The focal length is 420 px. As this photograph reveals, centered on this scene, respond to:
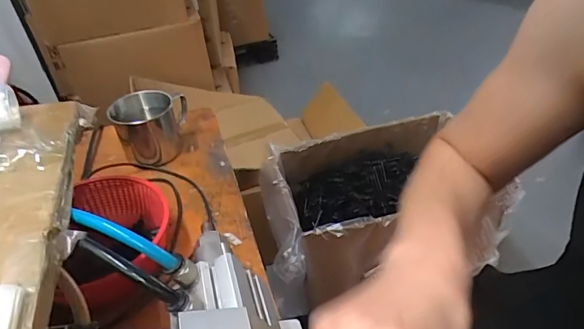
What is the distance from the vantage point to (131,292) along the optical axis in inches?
14.28

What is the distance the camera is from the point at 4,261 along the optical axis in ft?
0.688

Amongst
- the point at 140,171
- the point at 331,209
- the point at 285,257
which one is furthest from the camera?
the point at 331,209

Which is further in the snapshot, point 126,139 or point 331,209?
point 331,209

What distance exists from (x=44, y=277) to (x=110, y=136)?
14.05 inches

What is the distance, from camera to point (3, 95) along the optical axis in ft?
0.994

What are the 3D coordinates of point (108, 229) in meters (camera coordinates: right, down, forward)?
(-0.108, 0.038, 0.248)

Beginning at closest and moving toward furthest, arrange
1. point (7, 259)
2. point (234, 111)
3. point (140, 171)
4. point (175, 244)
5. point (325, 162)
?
point (7, 259)
point (175, 244)
point (140, 171)
point (325, 162)
point (234, 111)

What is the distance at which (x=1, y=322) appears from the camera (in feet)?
0.583

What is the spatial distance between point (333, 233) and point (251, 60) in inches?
75.34

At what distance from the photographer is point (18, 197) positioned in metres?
0.249

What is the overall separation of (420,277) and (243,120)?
135.2 centimetres

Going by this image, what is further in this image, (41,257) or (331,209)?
(331,209)

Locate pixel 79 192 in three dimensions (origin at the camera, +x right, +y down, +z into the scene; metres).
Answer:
(-0.210, 0.028, 0.416)

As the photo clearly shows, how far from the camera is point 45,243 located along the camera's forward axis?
8.74 inches

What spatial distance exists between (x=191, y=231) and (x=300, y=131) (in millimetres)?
983

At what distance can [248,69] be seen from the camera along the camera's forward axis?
8.224 ft

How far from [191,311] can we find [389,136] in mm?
935

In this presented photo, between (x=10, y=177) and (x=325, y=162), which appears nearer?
(x=10, y=177)

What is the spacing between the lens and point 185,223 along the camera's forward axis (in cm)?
43.1

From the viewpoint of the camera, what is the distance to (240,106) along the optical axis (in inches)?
59.38

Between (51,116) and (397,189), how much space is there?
701 millimetres

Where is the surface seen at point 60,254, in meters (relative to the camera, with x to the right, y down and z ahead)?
(-0.124, 0.048, 0.226)
